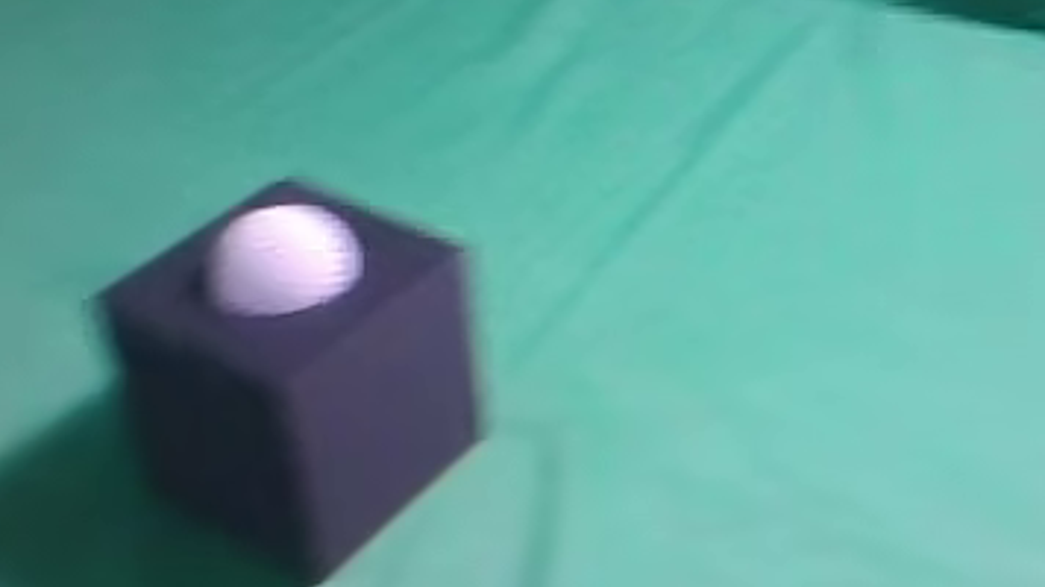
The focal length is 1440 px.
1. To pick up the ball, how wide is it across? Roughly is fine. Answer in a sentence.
It measures about 46 millimeters.
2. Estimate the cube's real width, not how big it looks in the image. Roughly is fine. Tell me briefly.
The cube: about 120 millimeters.
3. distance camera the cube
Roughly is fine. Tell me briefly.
402 millimeters, roughly.
